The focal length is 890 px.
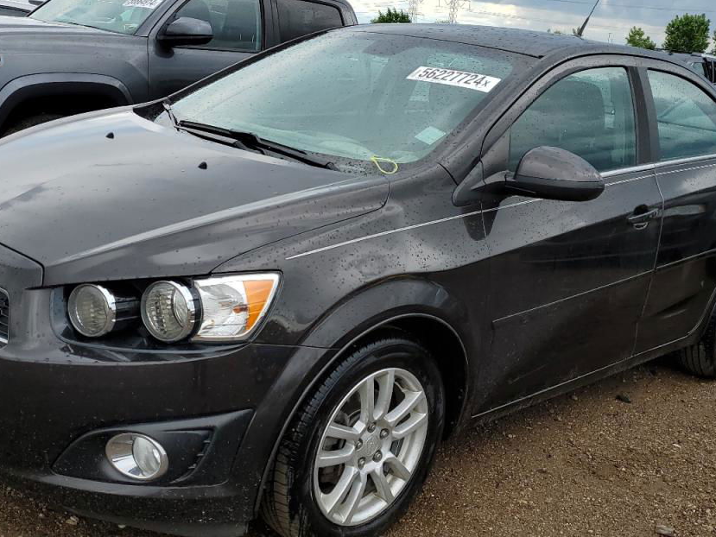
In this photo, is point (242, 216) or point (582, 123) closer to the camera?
point (242, 216)

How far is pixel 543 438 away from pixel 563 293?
2.82ft

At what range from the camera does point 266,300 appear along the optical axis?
2.44m

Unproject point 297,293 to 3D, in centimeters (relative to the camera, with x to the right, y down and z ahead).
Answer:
(-17, 7, 249)

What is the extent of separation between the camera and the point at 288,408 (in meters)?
2.49

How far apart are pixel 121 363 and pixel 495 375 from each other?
1.42 metres

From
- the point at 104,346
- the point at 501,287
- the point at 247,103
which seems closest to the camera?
the point at 104,346

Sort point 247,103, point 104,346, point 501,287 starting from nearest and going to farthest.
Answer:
point 104,346
point 501,287
point 247,103

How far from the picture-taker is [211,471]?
244 centimetres

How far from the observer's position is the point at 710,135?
437cm

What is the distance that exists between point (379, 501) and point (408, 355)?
52 cm

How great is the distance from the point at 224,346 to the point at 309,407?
1.10 feet

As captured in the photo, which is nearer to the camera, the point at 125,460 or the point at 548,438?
the point at 125,460

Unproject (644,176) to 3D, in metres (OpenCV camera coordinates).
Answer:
(1.21, -0.39, 3.77)

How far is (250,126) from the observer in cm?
344

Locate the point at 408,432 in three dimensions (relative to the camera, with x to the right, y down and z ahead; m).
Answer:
(0.17, 0.54, 2.94)

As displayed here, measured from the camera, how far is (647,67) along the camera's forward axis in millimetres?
4003

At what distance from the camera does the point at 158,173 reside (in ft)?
9.44

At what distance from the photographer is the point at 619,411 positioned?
434cm

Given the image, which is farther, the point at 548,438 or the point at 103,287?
the point at 548,438

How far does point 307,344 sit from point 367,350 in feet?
0.83

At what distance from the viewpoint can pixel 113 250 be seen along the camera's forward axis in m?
2.42

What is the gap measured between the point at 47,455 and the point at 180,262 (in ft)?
2.08
